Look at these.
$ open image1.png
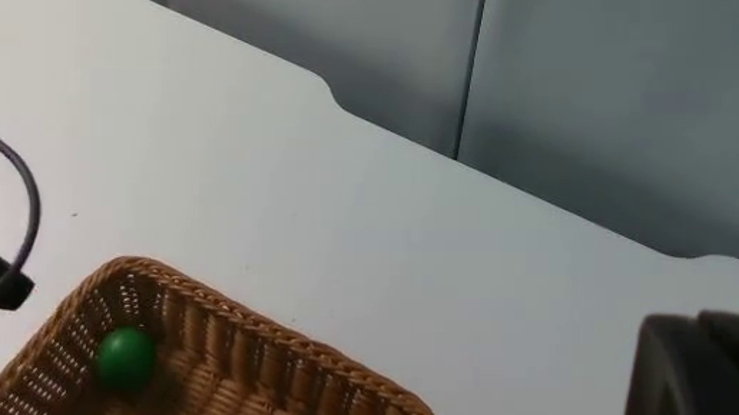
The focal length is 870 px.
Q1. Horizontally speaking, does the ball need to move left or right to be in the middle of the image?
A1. right

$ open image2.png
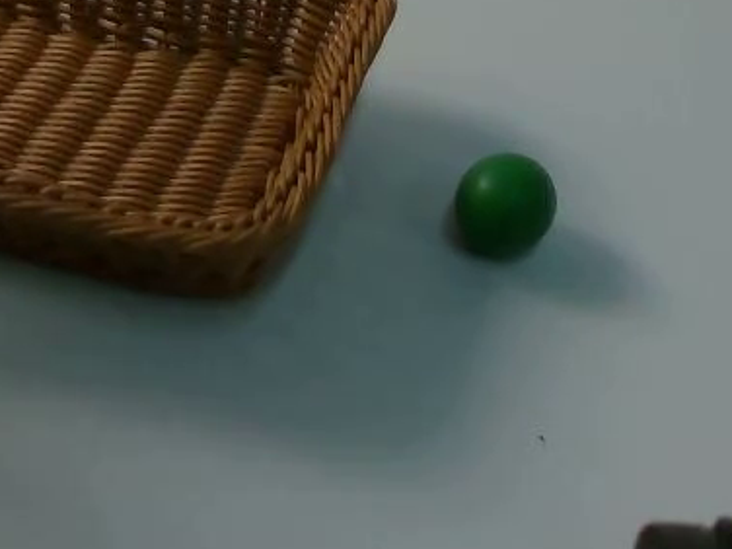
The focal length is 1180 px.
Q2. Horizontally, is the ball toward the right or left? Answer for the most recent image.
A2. right

